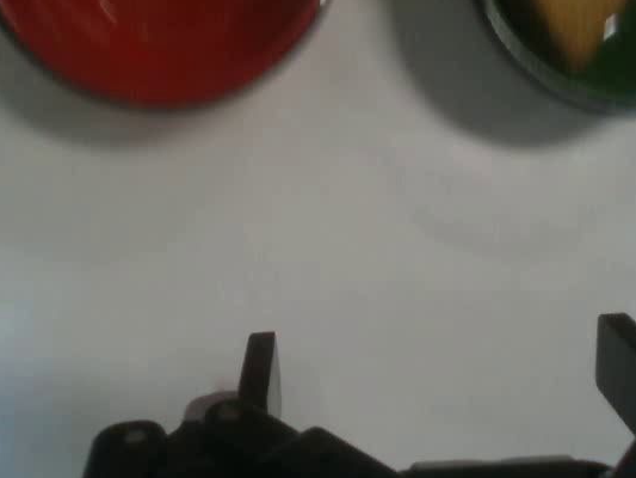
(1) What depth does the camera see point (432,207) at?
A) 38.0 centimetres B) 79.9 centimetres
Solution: A
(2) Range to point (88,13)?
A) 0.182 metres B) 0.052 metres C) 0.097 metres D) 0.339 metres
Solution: D
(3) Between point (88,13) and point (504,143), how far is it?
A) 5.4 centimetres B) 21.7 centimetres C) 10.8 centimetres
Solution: B
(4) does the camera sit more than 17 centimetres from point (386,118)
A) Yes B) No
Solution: A
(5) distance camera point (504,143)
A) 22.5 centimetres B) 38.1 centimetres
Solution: B
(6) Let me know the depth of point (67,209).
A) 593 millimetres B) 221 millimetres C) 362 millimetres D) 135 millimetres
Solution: C
